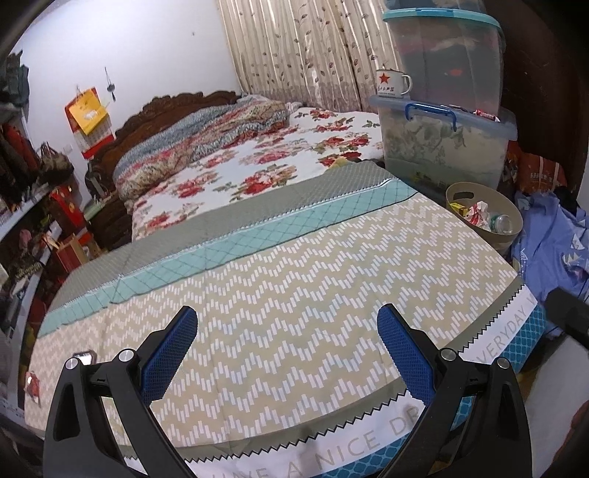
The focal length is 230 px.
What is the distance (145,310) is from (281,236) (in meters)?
0.279

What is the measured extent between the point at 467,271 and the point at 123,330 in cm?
56.1

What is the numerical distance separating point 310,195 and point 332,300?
293 millimetres

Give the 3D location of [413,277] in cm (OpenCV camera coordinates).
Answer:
(17.3, 4.2, 27.8)

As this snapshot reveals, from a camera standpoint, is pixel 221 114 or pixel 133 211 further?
pixel 221 114

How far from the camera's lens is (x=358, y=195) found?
0.469m

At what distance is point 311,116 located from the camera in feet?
4.562

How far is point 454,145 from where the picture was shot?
43.1 cm

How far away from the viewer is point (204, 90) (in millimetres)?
1840

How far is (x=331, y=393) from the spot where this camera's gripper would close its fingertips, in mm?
138

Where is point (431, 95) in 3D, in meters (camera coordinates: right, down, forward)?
(0.409, -0.435, 0.439)

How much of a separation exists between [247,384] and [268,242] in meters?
0.245

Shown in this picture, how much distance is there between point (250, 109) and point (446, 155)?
4.922ft

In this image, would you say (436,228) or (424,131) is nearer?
(436,228)

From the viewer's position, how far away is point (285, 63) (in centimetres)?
136.0

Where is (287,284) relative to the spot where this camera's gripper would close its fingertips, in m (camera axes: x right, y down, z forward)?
(-0.002, 0.017, 0.187)

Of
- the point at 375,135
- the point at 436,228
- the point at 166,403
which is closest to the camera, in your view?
the point at 166,403

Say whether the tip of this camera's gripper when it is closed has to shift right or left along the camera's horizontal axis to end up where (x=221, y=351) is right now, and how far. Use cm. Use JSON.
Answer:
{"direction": "left", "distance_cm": 8.4}

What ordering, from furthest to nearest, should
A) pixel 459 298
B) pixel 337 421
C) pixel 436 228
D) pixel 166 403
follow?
pixel 436 228 > pixel 459 298 > pixel 166 403 > pixel 337 421

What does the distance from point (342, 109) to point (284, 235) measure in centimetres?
141.2

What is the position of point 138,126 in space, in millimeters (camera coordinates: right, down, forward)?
(-1433, -1156, 1574)

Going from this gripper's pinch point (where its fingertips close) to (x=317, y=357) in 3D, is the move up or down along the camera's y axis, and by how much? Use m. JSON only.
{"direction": "down", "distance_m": 0.087}

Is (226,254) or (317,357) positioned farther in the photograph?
(226,254)

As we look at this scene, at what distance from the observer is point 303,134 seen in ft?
3.945

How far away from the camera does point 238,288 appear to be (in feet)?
1.074

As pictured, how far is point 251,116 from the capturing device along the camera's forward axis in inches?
56.73

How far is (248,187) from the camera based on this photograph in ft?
2.515
